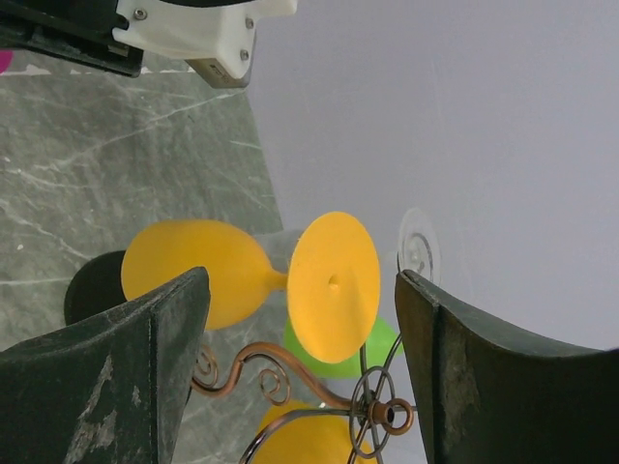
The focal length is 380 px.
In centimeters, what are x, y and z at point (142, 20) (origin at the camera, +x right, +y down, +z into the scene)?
(-8.5, -10.1, 18.3)

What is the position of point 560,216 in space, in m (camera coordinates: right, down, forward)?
(0.257, -0.014, 0.398)

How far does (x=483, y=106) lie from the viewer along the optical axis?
1.350ft

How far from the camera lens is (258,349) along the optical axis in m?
0.30

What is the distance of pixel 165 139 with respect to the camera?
19.27 inches

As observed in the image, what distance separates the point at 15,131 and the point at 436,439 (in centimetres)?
44.5

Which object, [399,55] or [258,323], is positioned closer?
[399,55]

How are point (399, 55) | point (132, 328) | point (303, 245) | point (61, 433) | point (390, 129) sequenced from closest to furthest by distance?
point (61, 433), point (132, 328), point (303, 245), point (399, 55), point (390, 129)

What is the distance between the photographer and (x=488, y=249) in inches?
17.96

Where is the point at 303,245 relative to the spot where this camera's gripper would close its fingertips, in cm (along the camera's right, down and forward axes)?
(-0.3, -1.0, 2.5)

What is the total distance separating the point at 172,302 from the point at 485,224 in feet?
1.37

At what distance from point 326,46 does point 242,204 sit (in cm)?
25.3

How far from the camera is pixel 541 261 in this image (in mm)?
423

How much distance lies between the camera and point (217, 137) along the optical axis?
21.76 inches

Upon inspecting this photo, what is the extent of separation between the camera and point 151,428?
0.10 m

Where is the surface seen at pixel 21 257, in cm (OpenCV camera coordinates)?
(-28.5, 2.7, 36.3)

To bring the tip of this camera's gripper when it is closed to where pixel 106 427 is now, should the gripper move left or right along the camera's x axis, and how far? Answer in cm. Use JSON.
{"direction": "left", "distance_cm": 4.0}

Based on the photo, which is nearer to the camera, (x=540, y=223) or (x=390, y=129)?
(x=540, y=223)

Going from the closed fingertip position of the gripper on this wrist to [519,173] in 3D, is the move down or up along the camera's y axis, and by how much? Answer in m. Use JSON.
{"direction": "up", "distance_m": 0.077}

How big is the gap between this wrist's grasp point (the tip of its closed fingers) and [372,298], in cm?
7.8

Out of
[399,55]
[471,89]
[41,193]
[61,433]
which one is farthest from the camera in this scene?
[399,55]

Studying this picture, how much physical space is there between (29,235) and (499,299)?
52.2cm

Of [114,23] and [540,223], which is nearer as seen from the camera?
[114,23]

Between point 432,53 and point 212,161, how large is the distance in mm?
321

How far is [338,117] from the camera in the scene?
1.716 ft

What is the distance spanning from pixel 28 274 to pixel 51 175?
10.1cm

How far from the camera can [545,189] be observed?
1.311 ft
